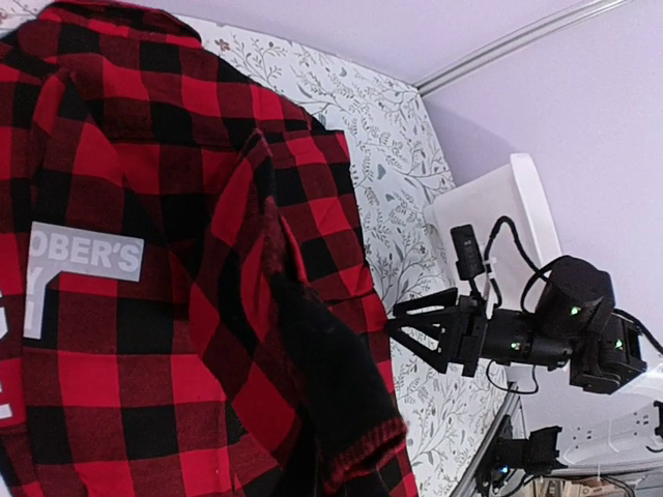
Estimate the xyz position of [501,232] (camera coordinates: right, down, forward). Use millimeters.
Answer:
(243, -16, 454)

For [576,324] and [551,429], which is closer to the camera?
[576,324]

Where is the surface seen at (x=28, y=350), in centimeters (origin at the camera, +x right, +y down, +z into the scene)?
(-17.6, 6.3, 14.9)

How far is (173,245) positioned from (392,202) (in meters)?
0.328

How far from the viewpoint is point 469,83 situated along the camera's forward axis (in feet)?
2.257

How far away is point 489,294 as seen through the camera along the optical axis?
336 millimetres

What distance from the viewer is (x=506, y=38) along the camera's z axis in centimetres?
58.4

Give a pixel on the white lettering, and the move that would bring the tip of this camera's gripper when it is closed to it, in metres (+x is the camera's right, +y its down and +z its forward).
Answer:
[86,252], offset (-0.148, -0.047, 0.087)

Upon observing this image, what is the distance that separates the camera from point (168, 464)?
19.1 centimetres

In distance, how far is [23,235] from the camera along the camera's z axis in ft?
0.527

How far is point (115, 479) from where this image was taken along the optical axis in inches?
6.32

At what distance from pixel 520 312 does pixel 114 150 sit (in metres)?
0.392

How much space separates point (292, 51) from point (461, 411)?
0.595m

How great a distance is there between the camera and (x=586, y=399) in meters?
0.601

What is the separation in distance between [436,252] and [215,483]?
0.462 meters

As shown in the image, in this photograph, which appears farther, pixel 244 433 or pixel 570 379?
pixel 570 379

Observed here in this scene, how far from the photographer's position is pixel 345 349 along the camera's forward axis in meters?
0.079

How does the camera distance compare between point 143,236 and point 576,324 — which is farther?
point 576,324
